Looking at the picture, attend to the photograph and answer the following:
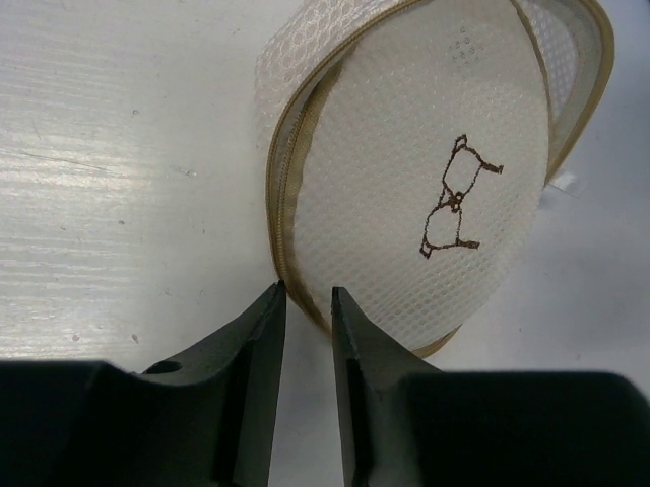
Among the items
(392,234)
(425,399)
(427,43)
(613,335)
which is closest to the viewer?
(425,399)

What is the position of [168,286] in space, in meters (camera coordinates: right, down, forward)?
(-0.070, 0.018, 0.178)

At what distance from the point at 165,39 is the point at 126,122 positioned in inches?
1.66

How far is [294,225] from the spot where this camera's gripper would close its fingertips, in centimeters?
2.6

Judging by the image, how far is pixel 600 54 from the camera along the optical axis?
0.598 ft

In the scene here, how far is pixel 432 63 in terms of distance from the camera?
0.151 meters

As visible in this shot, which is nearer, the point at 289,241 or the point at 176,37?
the point at 289,241

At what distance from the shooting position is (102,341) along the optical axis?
16.8 cm

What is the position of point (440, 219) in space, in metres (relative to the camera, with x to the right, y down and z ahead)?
(0.052, -0.012, 0.178)

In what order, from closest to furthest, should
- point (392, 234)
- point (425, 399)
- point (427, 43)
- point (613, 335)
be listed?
point (425, 399), point (427, 43), point (392, 234), point (613, 335)

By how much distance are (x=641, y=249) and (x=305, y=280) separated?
286 millimetres

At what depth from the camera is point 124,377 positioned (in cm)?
4.0

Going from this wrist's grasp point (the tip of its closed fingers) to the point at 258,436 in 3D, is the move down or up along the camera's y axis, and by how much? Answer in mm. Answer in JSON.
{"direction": "down", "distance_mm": 31}

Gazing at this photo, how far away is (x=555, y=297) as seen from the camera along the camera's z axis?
0.875 feet

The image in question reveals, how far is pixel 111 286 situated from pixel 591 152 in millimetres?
313

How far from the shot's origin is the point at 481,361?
0.244 m

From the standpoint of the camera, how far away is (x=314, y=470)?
0.673ft

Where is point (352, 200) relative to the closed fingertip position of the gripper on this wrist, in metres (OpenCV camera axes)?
(0.018, -0.036, 0.009)

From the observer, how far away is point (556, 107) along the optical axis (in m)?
0.193

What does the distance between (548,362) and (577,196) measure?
0.381 feet

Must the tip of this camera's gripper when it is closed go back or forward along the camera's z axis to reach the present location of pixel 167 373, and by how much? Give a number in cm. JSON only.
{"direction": "back", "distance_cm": 8.1}

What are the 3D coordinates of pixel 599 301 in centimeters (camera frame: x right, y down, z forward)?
(19.9, 4.0, 28.4)

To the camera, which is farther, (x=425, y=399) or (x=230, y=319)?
(x=230, y=319)

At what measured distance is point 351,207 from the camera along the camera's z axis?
159 millimetres

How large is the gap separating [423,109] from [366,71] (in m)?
0.029

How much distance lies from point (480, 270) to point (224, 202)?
0.131m

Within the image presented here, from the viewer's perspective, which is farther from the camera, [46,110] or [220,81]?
[220,81]
